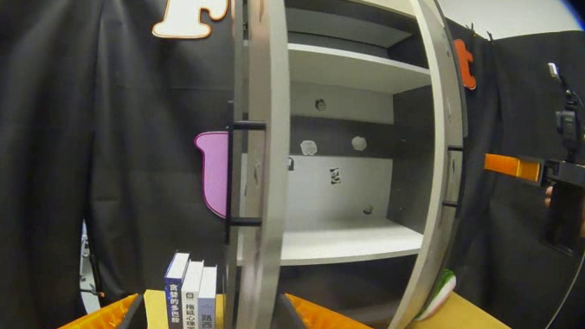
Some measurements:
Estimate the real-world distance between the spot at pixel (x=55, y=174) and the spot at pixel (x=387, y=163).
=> About 90.9 cm.
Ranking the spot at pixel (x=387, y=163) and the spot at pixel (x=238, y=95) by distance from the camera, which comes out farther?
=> The spot at pixel (x=387, y=163).
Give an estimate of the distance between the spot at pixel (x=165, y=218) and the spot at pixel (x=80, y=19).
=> About 73.3 cm.
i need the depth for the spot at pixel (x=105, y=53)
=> About 62.1 cm.
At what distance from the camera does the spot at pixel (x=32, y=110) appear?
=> About 37.5 cm.
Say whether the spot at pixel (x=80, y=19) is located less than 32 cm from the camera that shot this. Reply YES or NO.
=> NO.
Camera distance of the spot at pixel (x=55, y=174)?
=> About 47.2 cm.
